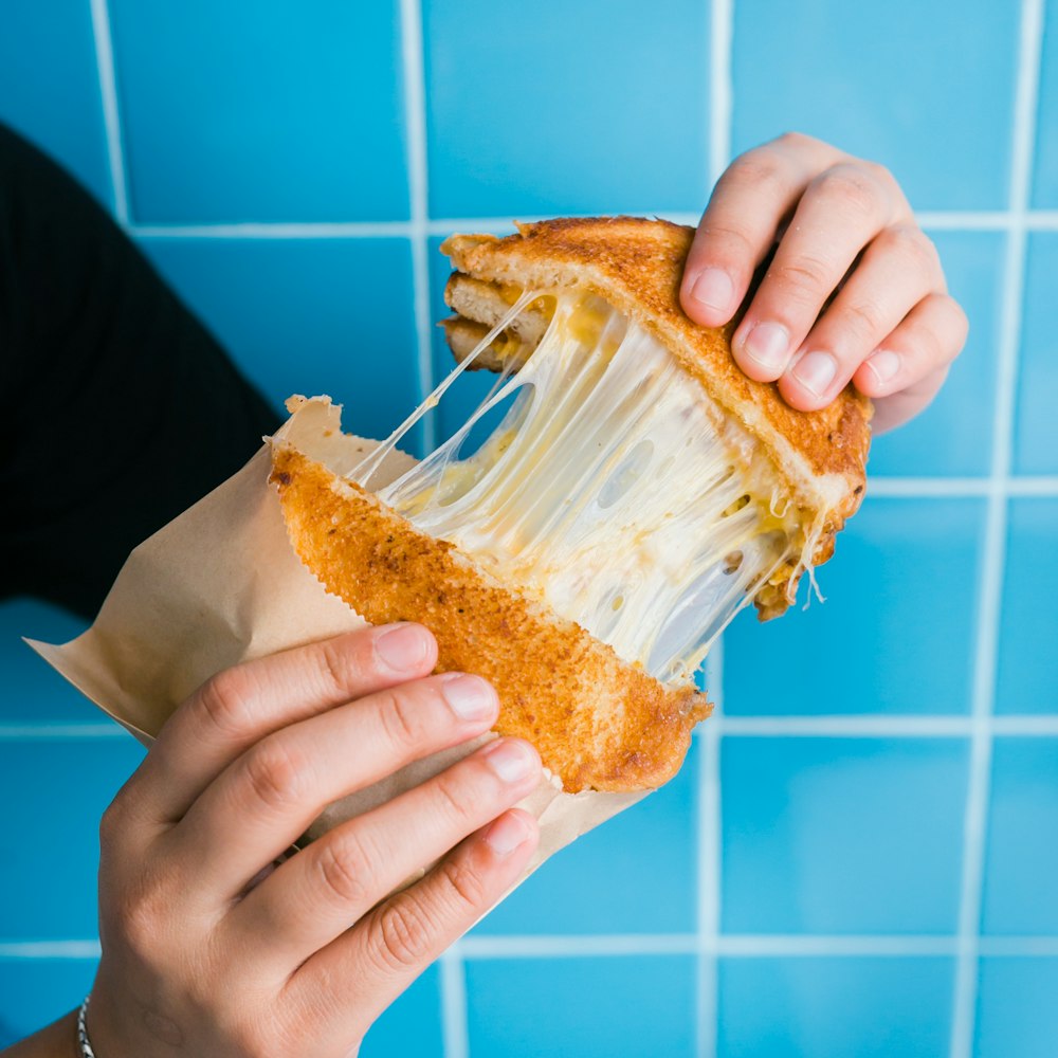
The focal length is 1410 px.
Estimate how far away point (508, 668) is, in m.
0.32
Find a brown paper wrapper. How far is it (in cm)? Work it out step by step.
Position in the image: (250, 618)
Edge pixels: (135, 550), (609, 817)
Apparent size = √((609 - 135)² + (817 - 550)²) = 544 px
Actual size ≈ 13.0 cm
Depth = focal length × actual size / apparent size = 1410 × 13.0 / 544 = 33.7 cm
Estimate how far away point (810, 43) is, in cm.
48.0
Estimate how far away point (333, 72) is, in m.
0.49
